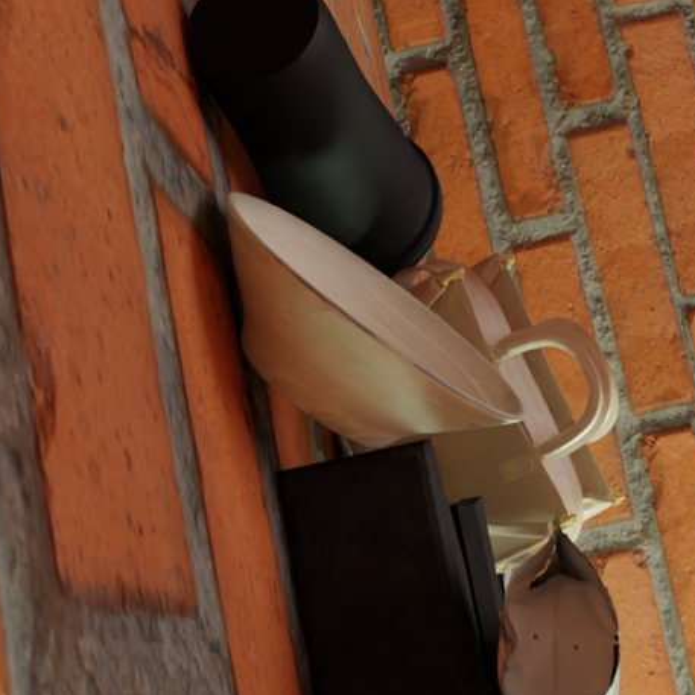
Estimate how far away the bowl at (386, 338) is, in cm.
67.8
